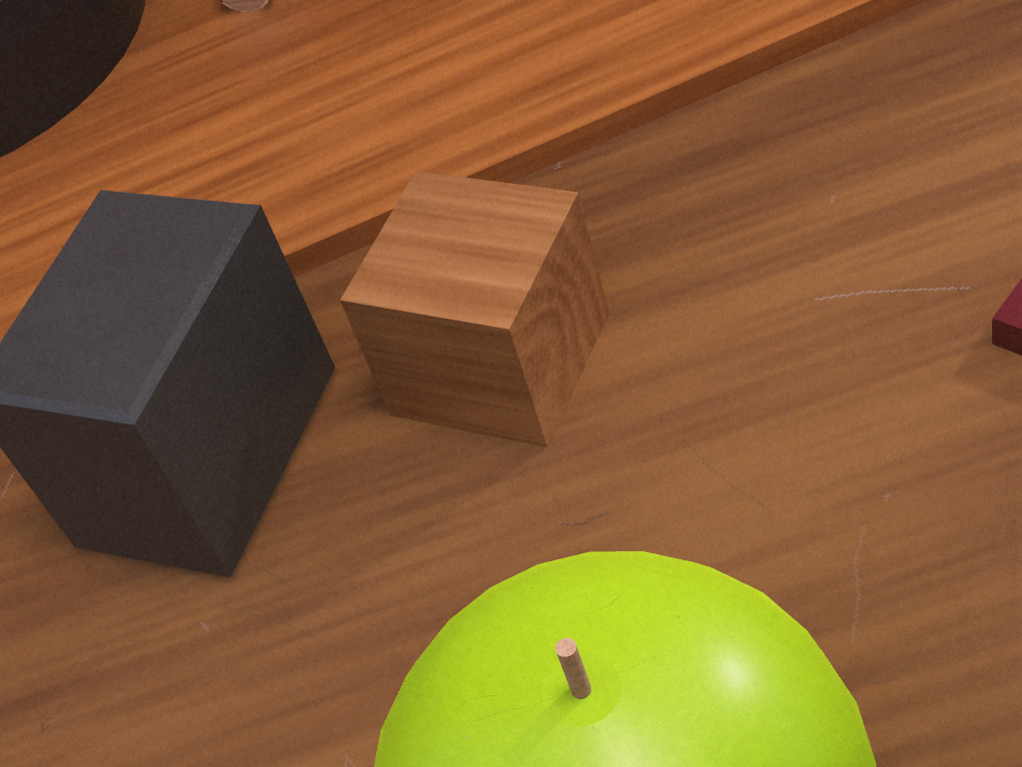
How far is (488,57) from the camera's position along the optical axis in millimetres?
369

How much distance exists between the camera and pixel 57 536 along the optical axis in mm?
314

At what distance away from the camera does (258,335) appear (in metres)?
0.296

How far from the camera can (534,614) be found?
207mm

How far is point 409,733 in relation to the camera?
0.677 ft

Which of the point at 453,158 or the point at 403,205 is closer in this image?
the point at 403,205

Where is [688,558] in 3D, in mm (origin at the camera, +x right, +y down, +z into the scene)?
(31, 30, 280)

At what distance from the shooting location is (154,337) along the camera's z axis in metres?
0.272

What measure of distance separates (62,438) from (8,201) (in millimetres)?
118

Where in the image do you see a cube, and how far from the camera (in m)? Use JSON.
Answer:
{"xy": [479, 306], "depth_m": 0.282}

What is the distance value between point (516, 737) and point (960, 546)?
0.107 metres

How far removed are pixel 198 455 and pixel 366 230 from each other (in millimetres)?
81

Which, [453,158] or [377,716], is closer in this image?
[377,716]

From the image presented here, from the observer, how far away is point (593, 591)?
20.8 cm

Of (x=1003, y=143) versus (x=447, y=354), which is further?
(x=1003, y=143)

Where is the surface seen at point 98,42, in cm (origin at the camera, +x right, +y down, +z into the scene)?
(-10.0, -8.2, 39.1)

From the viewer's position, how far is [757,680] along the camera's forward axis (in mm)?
198

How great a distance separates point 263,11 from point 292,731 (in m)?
0.197
